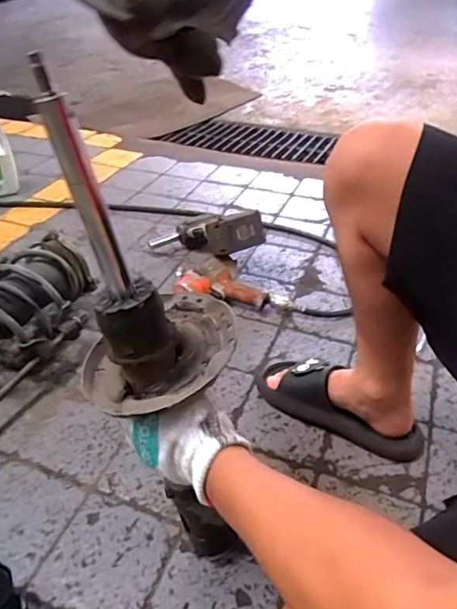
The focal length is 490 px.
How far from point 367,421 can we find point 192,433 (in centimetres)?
41.0

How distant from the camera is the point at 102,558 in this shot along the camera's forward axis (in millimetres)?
664

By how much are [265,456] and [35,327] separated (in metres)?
0.569

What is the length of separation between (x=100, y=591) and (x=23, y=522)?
16.0 cm

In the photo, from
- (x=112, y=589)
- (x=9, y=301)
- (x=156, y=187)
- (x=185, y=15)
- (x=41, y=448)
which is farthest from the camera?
(x=156, y=187)

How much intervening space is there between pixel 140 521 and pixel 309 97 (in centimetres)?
236.5

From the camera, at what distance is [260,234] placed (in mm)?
1104

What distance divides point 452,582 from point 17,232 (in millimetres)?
1400

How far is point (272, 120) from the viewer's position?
2287 millimetres

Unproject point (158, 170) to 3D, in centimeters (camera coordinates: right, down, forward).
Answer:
(-25.2, -48.3, 174.4)

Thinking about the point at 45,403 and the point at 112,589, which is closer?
the point at 112,589

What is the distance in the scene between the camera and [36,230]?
1421 mm

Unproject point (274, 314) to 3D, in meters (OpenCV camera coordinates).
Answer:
(0.099, 0.022, 1.049)

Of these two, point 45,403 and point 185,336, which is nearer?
point 185,336

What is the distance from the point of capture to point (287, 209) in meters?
1.445

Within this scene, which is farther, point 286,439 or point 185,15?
point 286,439

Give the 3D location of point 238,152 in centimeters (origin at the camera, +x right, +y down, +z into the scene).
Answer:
(3.9, -60.8, 192.4)

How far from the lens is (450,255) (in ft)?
1.656

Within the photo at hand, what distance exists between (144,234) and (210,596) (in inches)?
37.28

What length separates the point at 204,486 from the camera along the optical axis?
450mm

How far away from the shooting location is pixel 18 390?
0.909m

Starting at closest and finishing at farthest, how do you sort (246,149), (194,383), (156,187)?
(194,383) → (156,187) → (246,149)

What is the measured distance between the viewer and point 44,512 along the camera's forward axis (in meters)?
0.717
